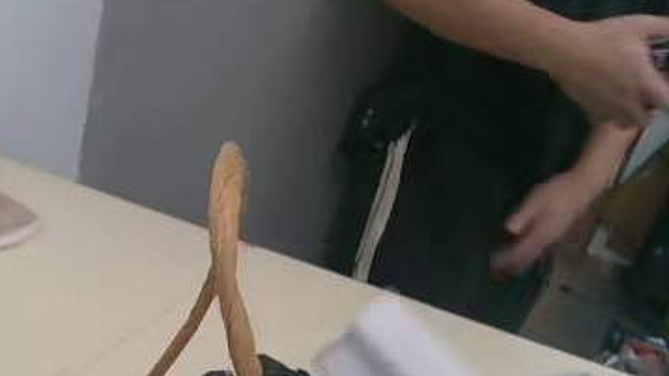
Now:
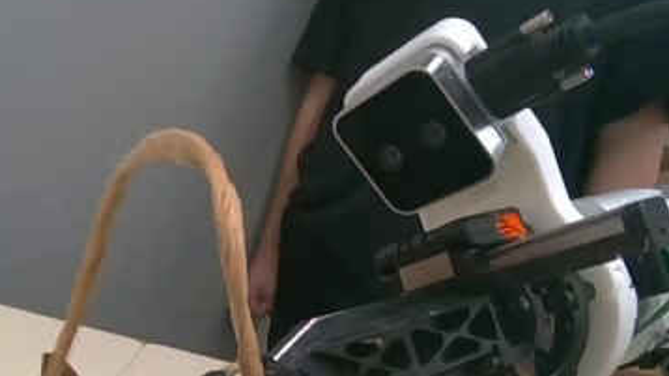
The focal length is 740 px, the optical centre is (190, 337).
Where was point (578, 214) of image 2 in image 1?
moved
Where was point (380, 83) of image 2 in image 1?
moved
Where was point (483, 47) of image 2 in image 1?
moved
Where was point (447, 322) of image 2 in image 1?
moved
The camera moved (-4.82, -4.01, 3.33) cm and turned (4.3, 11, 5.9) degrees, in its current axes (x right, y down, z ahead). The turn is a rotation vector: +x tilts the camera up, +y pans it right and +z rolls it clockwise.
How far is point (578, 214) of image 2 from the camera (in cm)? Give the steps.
Match in image 1: it moved, so can't triangulate
Estimated depth ≈ 19.7 cm
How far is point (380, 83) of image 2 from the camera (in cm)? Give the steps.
Match in image 1: it moved, so can't triangulate
Estimated depth ≈ 19.7 cm
